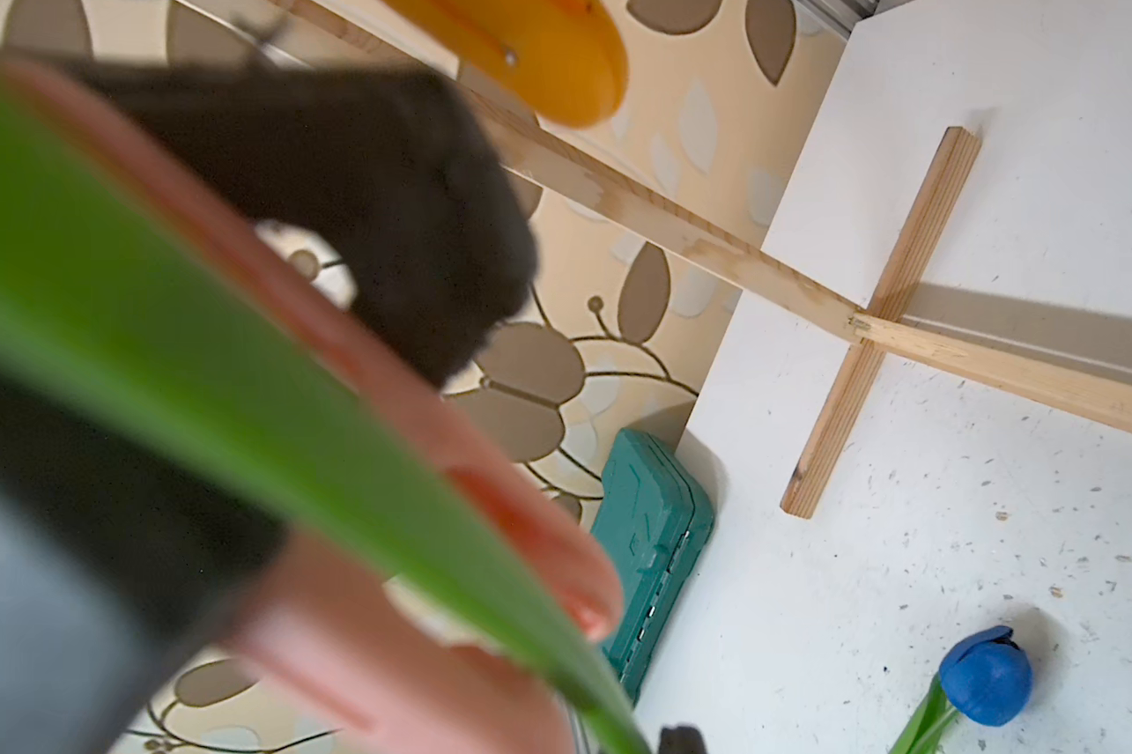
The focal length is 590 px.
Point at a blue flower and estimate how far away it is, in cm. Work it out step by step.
Pixel: (987, 670)
Edges: (950, 700), (1027, 658)
Size in the image = √((1027 - 950)² + (700 - 658)²) = 88 px
Actual size ≈ 3.9 cm
Depth = focal length · actual size / size in the image = 590 · 3.9 / 88 = 26.1 cm
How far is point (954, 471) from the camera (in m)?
0.349
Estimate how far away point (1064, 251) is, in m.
0.324
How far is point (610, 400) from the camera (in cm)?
68.9
